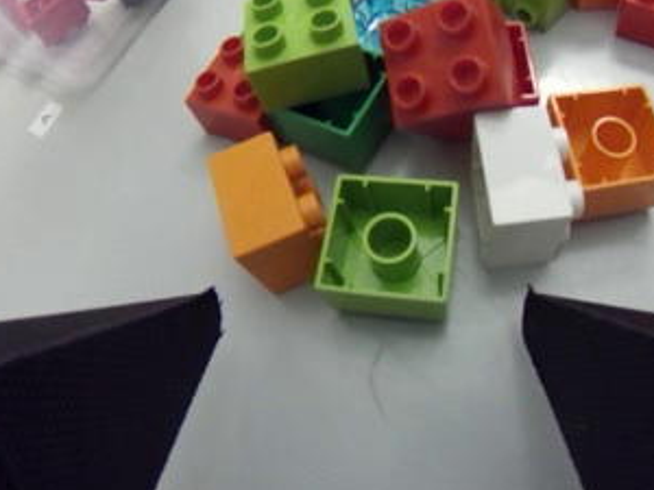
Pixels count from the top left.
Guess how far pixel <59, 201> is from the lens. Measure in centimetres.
17.9 cm
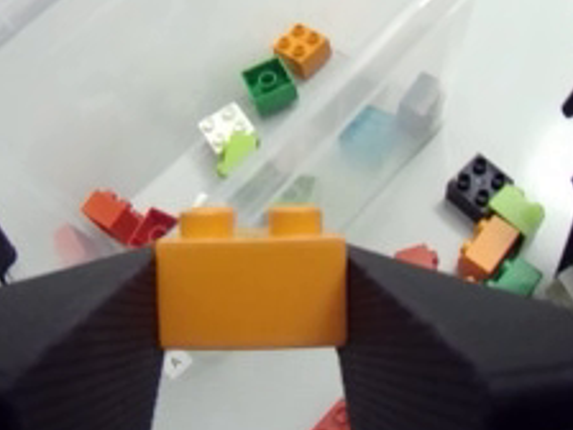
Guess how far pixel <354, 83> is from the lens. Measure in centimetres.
20.9 cm
